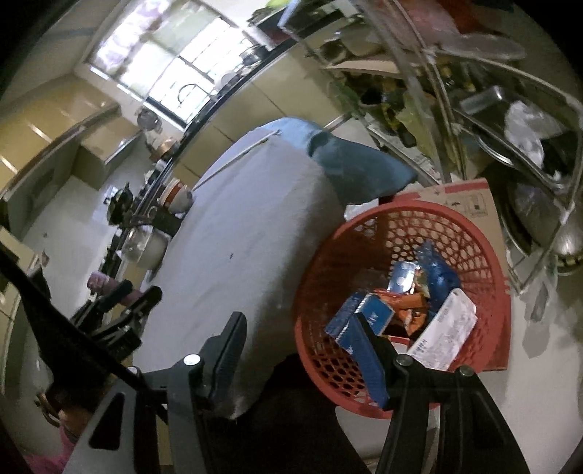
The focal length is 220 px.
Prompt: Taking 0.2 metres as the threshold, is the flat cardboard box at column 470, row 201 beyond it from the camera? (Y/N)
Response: Y

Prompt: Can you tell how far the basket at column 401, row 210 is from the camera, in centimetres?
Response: Around 24.5 centimetres.

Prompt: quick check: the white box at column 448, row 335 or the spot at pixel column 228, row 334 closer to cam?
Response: The spot at pixel column 228, row 334 is closest.

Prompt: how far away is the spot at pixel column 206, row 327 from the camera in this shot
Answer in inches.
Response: It's roughly 12.0 inches from the lens.

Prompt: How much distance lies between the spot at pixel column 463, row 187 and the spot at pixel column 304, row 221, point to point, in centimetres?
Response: Around 31.4 centimetres, point to point.

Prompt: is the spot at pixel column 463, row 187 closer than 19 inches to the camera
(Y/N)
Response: Y

